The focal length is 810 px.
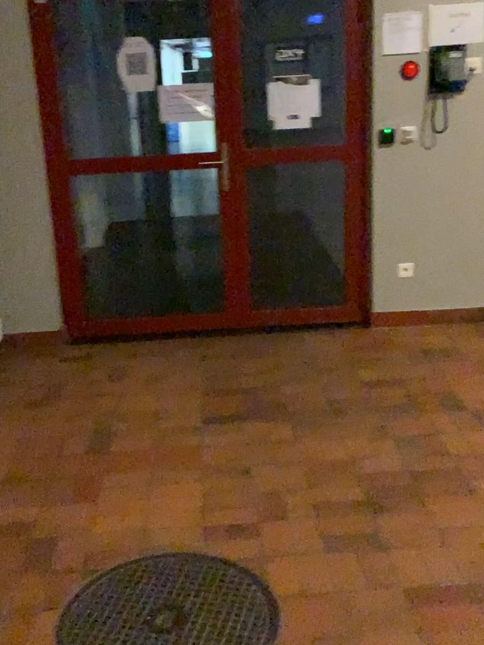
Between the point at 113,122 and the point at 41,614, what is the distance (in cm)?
299

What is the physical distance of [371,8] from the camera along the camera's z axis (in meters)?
4.35

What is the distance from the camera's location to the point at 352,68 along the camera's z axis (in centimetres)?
448

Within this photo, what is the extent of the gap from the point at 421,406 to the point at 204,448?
3.47 feet

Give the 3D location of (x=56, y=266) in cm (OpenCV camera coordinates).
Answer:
(-111, -33, 477)

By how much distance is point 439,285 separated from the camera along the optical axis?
192 inches

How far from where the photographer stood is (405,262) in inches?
190

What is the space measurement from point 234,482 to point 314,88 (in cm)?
243

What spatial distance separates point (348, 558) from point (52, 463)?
1347mm

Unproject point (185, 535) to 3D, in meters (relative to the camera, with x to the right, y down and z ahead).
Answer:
(-0.20, 0.74, 2.86)

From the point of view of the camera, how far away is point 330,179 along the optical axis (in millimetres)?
4870

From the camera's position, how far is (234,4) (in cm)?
437

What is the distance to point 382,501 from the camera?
3026 millimetres

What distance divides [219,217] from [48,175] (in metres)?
1.02

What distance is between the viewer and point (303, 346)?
15.4 ft

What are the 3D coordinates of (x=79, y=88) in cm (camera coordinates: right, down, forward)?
(-94, -135, 455)

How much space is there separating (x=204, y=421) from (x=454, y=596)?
60.0 inches

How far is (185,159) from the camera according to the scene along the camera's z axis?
464 cm
